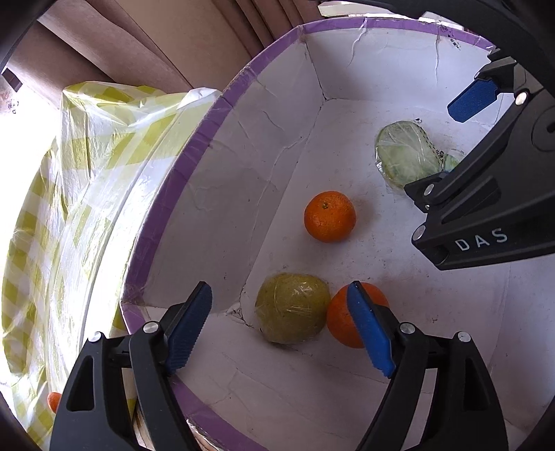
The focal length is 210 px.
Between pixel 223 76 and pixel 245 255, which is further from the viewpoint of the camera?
pixel 223 76

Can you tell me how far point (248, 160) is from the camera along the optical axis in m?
0.163

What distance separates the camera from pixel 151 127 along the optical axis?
0.183 metres

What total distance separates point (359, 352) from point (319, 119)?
9.82 inches

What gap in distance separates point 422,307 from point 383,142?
0.130m

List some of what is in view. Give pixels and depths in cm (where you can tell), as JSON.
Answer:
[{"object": "wrapped yellow-green fruit", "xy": [293, 312], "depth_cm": 13.6}, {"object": "yellow-checked plastic cloth", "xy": [69, 194]}, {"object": "larger wrapped cabbage", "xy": [406, 156], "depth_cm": 13.3}, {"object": "small orange", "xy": [54, 401]}]

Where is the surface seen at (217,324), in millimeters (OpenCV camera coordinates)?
(-46, 71, 144)

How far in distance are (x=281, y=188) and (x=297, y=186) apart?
0.016m

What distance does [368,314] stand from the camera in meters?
0.081

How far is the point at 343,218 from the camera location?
15.1 cm

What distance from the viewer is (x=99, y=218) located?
154mm

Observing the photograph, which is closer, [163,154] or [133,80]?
[163,154]

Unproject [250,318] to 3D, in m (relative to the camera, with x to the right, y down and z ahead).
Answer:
(-0.025, 0.078, 0.175)

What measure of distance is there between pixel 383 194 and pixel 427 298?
0.097 m

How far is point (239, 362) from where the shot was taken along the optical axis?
0.106m

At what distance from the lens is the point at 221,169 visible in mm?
140

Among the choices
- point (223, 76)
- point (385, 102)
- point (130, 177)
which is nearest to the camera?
point (130, 177)

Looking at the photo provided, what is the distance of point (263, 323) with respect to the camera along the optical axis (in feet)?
0.474
